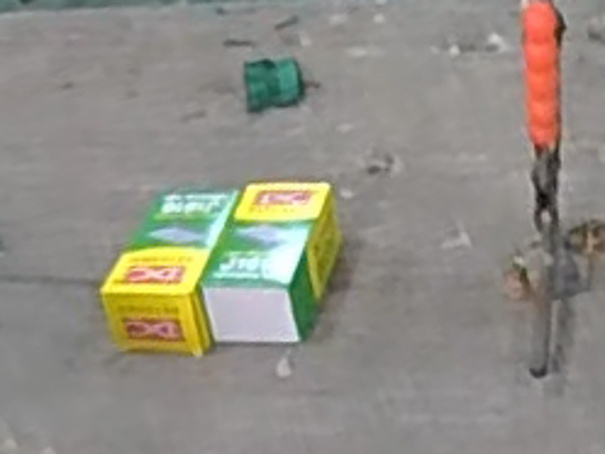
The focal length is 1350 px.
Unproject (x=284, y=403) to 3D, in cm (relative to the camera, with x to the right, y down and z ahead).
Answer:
(-1.1, 11.1, 85.7)

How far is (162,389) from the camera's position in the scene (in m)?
0.887

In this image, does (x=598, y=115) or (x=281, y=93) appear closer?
(x=598, y=115)

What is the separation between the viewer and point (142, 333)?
0.920m

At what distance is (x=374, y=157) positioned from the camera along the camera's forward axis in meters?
1.090

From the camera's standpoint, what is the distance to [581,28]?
3.939ft

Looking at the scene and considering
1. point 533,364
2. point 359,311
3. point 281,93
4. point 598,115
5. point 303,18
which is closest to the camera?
point 533,364

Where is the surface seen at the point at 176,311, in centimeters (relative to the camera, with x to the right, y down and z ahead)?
(-8.2, 5.5, 91.0)

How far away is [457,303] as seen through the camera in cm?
91.1

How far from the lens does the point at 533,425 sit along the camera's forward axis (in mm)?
801

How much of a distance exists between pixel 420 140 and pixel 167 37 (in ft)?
1.118

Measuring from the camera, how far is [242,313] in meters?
0.899

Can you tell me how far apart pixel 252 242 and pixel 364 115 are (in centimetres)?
25.6

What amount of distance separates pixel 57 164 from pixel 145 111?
0.098 meters

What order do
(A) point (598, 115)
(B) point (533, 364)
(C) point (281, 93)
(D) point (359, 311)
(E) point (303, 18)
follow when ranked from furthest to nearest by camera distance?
(E) point (303, 18) → (C) point (281, 93) → (A) point (598, 115) → (D) point (359, 311) → (B) point (533, 364)

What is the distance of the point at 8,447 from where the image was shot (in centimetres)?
86.8

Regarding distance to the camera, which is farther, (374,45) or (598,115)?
(374,45)

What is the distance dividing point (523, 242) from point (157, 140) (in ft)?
1.179

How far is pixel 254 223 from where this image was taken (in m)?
0.949

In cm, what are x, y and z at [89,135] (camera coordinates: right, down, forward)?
(-17.9, -7.8, 118.1)

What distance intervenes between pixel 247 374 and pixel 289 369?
2.7 centimetres

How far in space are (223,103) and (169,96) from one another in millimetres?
51

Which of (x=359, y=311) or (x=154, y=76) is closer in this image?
(x=359, y=311)
